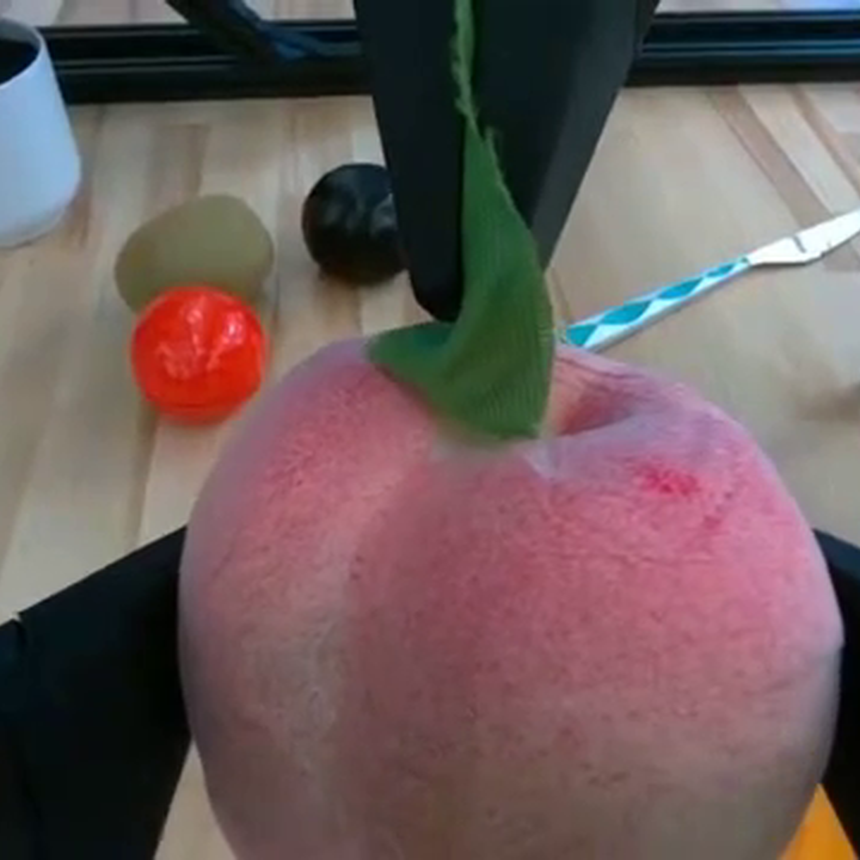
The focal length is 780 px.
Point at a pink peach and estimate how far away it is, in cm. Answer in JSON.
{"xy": [510, 607], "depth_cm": 6.7}
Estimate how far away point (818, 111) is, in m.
0.507
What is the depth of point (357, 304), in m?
0.376
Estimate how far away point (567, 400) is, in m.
0.087
